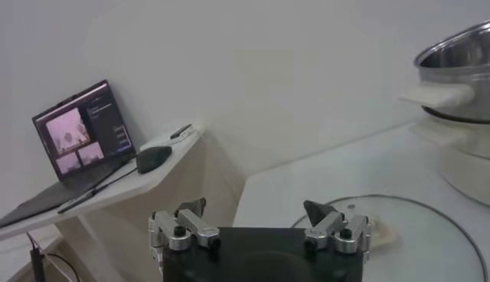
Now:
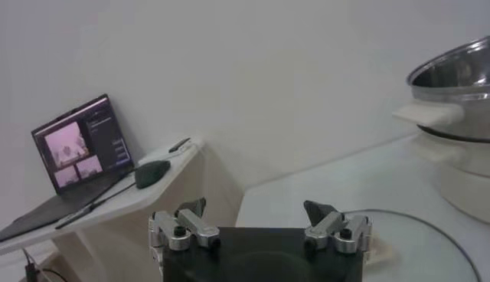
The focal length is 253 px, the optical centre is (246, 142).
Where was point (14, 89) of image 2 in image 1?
[13, 74]
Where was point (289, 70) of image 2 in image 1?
[291, 54]
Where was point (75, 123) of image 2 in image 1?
[76, 110]
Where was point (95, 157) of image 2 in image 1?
[96, 144]
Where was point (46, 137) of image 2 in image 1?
[47, 124]
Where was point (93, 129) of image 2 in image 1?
[94, 115]
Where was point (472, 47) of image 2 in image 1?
[485, 27]
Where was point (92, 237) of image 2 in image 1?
[95, 223]
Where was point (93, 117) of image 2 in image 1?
[94, 103]
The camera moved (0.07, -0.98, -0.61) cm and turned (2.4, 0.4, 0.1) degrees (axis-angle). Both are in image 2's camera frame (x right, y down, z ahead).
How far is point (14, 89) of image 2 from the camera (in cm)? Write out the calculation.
Same point in image 1: (13, 74)
Lens distortion: small
Without the rotation = (13, 74) rotated by (-2.4, -0.4, -0.1) degrees = (12, 85)
Parallax in y = 85 − 89 = -4 px, too small to triangulate
Depth by eye ≈ 83.9 cm
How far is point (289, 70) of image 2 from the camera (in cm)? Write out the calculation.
Same point in image 1: (291, 54)
Lens distortion: small
Without the rotation = (291, 54) rotated by (-2.4, -0.4, -0.1) degrees = (288, 66)
Parallax in y = 66 − 70 = -4 px, too small to triangulate
Depth by eye ≈ 68.5 cm
